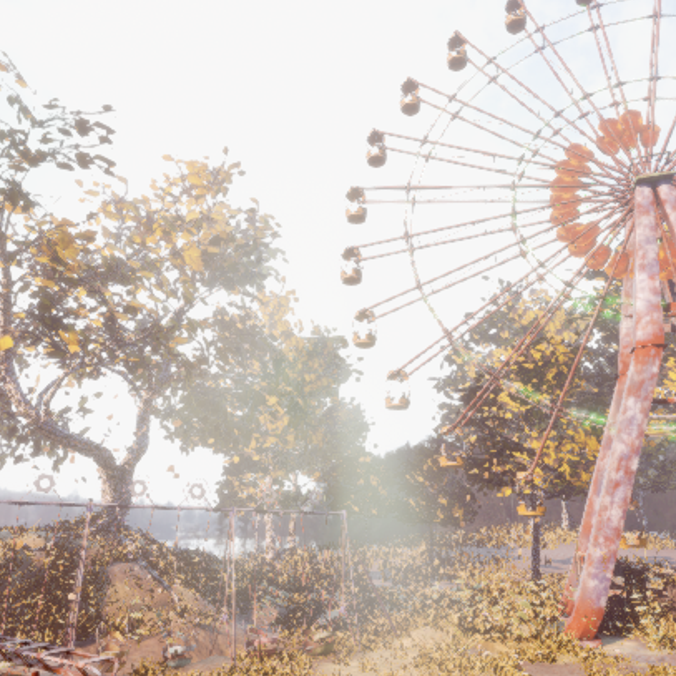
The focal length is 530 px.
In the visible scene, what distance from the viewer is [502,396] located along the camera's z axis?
145 ft

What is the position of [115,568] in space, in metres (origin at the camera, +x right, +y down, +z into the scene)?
(-11.95, 12.45, 28.21)

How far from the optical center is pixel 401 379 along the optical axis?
38.8 meters

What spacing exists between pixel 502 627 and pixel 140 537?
2253 cm

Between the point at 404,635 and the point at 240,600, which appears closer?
the point at 404,635

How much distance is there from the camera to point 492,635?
2387cm

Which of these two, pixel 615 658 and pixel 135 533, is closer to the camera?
pixel 615 658

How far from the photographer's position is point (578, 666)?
20536mm

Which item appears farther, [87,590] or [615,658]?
[87,590]

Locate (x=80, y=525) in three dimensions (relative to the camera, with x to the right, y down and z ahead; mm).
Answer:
(-16316, 11962, 33402)

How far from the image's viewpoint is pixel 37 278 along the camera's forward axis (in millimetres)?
40268

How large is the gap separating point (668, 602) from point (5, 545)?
115 feet

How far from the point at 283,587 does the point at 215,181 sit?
116 feet

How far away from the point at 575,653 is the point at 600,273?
5169 centimetres

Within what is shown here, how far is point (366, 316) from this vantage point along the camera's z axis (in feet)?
134

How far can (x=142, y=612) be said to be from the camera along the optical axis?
1037 inches

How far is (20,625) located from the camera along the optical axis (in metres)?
23.2

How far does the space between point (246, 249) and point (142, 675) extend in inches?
1228

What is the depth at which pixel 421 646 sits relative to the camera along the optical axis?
80.4 ft

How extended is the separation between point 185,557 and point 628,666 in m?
25.7

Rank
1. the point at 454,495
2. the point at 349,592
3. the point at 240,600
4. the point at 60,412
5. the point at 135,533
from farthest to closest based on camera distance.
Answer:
the point at 454,495 → the point at 349,592 → the point at 60,412 → the point at 135,533 → the point at 240,600

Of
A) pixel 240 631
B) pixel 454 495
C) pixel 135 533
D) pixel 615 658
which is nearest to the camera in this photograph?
pixel 615 658

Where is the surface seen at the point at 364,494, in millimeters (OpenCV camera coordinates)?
(3045, 17991, 60289)
